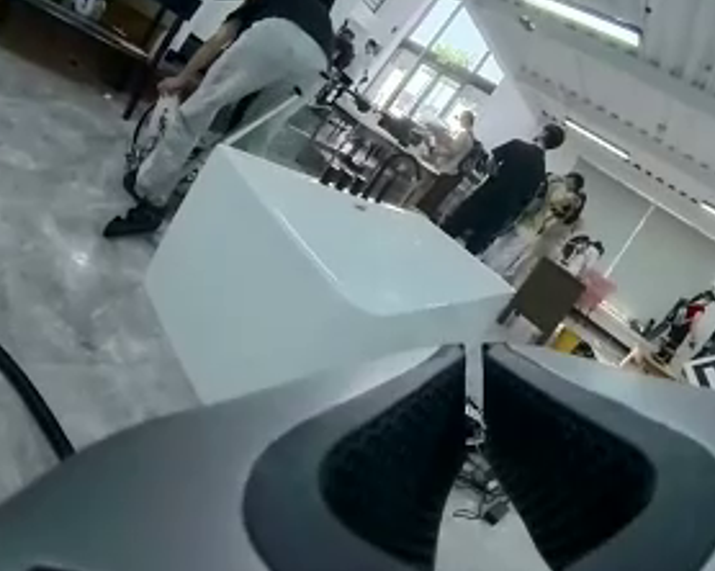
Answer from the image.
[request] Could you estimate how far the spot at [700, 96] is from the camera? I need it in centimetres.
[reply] Maybe 227.0 centimetres.
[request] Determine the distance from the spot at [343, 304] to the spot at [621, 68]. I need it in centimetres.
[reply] It's about 365.1 centimetres.
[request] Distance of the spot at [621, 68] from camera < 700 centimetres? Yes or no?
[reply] Yes
